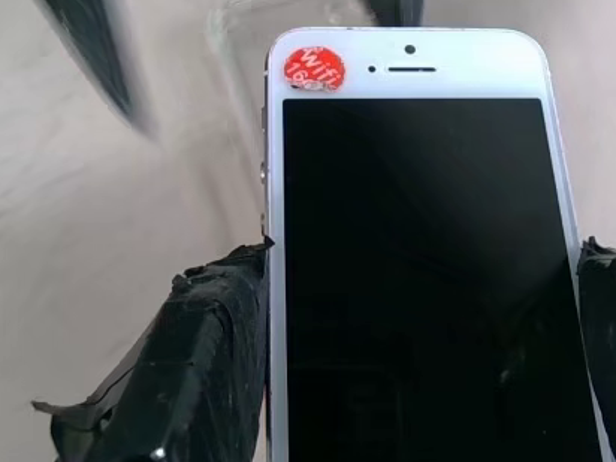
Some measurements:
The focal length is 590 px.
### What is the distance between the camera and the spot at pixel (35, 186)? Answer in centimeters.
17

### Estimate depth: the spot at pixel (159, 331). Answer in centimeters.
7

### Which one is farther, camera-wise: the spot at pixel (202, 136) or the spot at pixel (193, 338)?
spot at pixel (202, 136)

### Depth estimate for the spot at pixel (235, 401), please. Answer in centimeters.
7

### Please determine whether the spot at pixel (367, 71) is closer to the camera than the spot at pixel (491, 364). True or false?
false

